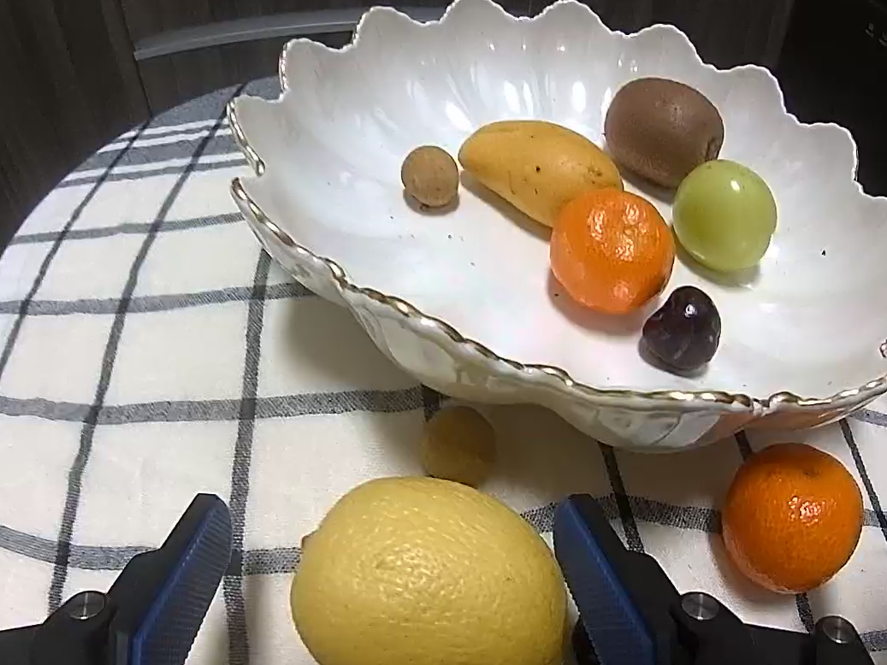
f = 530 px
Which side should I shove the dark cherry at x=681, y=331 from, left or right, so it slides out of the frame across the closer side edge?

left

Which should a helper touch first if told to work through the objects from right to left in this photo, the kiwi or the small yellowish fruit at x=460, y=444?

the kiwi

Moving the kiwi which way, right or left, would make it more off-centre in the picture?

right

Which way would a fan aimed from the small yellowish fruit at x=460, y=444 at the dark cherry at x=681, y=331 push the air, left or right as seen by the camera?

right

If a horizontal line swept down the image from its top edge, which would it touch first, the kiwi or the dark cherry at x=681, y=331?

the kiwi

On a slide of this picture viewed from its reverse side, which way from the lemon is the green fruit at x=725, y=215, right or left?

left

